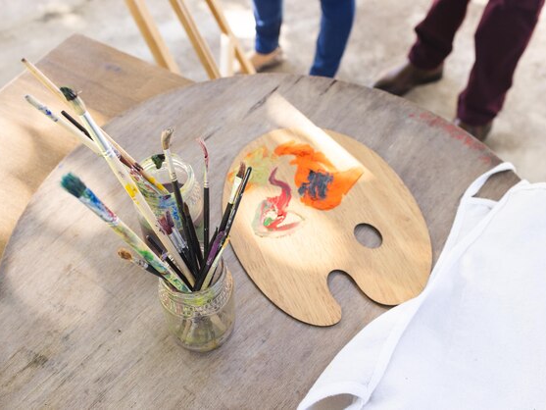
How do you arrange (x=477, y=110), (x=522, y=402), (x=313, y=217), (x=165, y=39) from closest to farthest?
(x=522, y=402)
(x=313, y=217)
(x=477, y=110)
(x=165, y=39)

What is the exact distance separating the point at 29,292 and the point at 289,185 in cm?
46

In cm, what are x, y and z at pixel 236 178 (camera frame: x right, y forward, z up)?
(-4, 66, 3)

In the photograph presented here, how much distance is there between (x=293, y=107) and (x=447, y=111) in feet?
3.79

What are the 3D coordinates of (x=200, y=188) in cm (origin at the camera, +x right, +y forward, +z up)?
(-11, 84, 2)

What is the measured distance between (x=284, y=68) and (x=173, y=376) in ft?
5.35

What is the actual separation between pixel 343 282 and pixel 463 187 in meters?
0.29

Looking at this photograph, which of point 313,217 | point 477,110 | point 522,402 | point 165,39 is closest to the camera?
point 522,402

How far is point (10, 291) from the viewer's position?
0.84 metres

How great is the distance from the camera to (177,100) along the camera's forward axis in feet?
3.57

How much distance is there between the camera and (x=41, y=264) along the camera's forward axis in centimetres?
87

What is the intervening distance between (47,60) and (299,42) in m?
1.17

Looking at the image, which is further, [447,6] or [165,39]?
[165,39]

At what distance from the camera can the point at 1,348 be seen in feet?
2.59

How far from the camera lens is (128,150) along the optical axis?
3.29 feet

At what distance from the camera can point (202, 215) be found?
0.83m

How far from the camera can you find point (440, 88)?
2.12m

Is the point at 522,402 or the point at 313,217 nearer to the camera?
the point at 522,402

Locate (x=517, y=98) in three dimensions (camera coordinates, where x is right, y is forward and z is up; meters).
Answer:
(0.94, 2.09, 0.41)

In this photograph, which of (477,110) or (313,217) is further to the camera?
(477,110)

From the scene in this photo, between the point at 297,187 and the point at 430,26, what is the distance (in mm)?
1181

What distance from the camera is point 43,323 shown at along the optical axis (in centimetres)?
81

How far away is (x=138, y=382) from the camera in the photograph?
0.76m
